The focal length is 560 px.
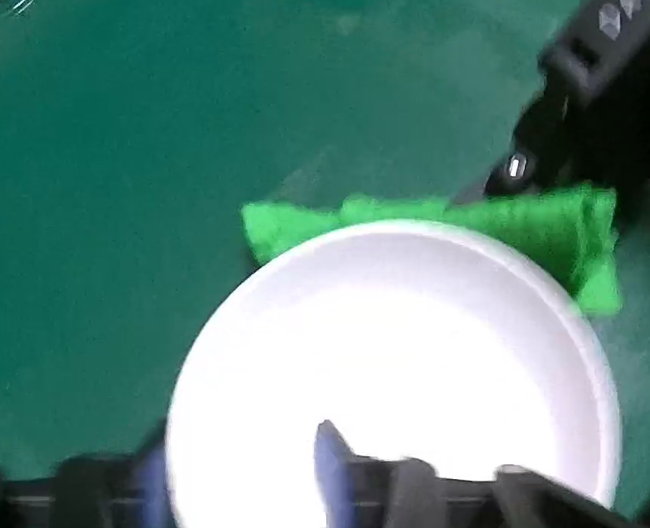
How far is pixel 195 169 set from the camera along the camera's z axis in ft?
0.75

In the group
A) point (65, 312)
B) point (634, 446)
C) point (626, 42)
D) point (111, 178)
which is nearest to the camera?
point (626, 42)

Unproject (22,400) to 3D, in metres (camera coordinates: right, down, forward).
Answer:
(-0.115, 0.052, 0.188)

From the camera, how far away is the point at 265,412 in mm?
144

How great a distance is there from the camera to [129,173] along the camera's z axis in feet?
0.76

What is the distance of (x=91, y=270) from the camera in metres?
0.21

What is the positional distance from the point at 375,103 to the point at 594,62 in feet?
0.40

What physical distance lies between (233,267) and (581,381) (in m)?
0.13

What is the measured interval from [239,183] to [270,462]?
120 mm

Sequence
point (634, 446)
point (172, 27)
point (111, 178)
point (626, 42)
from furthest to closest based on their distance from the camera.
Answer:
point (172, 27) > point (111, 178) > point (634, 446) > point (626, 42)

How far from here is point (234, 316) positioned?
0.450ft

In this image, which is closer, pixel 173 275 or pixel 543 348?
pixel 543 348

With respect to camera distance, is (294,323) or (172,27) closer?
(294,323)

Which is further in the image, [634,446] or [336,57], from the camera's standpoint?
[336,57]

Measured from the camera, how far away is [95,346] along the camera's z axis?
0.20 m

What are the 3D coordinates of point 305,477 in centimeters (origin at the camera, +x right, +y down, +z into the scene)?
(-0.4, 5.7, 14.4)

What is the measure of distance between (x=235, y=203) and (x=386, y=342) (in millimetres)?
95

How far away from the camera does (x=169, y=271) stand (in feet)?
0.68

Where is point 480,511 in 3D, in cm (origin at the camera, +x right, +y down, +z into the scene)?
(2.9, 4.4, 9.3)

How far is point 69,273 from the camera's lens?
21.1 centimetres

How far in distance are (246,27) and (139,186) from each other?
104 millimetres

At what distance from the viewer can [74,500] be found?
7.6 centimetres

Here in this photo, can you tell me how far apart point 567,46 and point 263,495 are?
14.1 centimetres
